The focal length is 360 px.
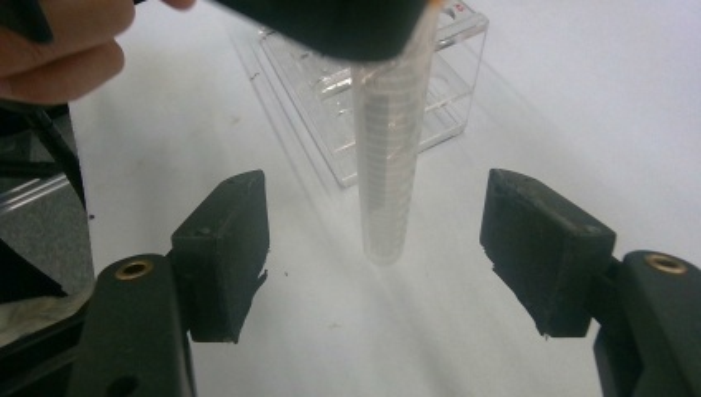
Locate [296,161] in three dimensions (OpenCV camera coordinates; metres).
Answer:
(-0.032, -0.022, 0.216)

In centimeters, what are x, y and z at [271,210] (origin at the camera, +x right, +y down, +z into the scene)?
(-4.4, 0.7, 20.1)

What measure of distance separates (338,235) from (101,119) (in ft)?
0.649

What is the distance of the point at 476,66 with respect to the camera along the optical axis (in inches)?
9.22

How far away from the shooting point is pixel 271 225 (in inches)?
7.75

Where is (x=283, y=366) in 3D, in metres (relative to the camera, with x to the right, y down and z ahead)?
(-0.030, 0.076, 0.161)

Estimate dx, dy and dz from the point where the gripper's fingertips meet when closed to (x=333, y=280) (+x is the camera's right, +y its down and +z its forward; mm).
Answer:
(-17, 34, 65)

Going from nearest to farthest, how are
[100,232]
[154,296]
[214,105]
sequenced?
[154,296] → [100,232] → [214,105]

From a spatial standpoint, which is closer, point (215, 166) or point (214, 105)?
point (215, 166)

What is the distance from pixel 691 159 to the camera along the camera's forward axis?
0.603 feet

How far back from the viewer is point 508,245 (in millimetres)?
90

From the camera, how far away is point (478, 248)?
6.92 inches

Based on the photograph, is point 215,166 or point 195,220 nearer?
point 195,220

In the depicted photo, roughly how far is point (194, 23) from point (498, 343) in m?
0.318

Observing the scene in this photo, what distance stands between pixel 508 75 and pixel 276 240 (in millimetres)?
176

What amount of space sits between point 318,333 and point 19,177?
1.399m

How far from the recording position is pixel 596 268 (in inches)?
2.83

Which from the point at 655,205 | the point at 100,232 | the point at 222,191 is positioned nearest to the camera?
the point at 222,191

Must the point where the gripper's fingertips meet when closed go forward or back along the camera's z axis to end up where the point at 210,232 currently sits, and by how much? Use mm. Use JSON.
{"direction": "back", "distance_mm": 41}

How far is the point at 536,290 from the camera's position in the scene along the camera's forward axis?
0.265 feet

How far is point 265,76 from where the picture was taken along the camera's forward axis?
255mm

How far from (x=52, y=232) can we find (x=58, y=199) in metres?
0.114

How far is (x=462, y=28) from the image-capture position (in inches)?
5.90

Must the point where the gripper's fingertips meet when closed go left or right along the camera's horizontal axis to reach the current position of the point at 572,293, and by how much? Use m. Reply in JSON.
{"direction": "right", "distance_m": 0.038}

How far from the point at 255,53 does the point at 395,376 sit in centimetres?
23.6

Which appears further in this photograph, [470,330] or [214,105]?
[214,105]

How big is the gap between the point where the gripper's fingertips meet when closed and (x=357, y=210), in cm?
8.2
